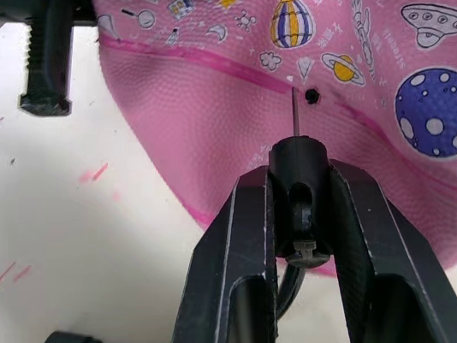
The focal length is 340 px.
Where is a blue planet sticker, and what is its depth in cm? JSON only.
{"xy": [440, 109], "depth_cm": 8.8}
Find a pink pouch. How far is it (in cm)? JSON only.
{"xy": [415, 44], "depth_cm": 9.4}
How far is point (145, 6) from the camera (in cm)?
12.2
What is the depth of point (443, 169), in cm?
8.9
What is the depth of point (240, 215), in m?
0.071
